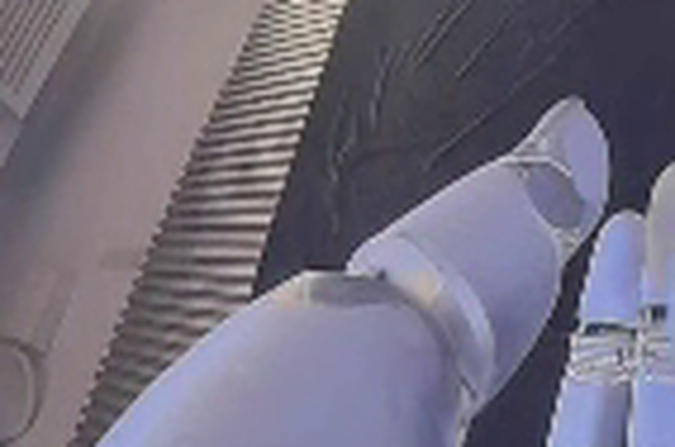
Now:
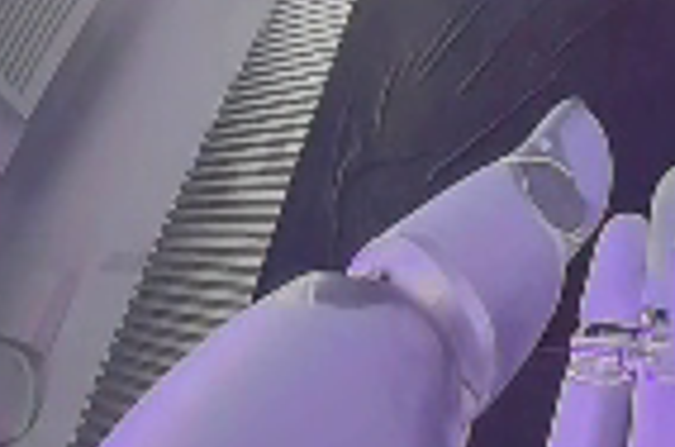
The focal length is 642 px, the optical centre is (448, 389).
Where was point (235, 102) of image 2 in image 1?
[230, 96]
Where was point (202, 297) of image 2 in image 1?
[201, 291]
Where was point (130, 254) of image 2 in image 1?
[128, 250]
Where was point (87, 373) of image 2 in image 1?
[87, 369]
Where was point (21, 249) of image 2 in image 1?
[19, 248]
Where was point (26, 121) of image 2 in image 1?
[21, 120]
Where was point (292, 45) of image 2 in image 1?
[288, 37]
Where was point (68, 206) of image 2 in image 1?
[66, 204]
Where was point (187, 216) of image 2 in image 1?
[185, 210]
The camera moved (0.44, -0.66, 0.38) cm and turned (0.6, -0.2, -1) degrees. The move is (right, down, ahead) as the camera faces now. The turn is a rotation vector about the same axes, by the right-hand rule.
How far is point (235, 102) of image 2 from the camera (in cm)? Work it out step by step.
In image 1: (230, 96)
Lens distortion: too large to triangulate
Depth ≈ 143.2 cm
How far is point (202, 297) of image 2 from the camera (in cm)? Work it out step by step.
In image 1: (201, 291)
Lens distortion: too large to triangulate
Depth ≈ 118.3 cm
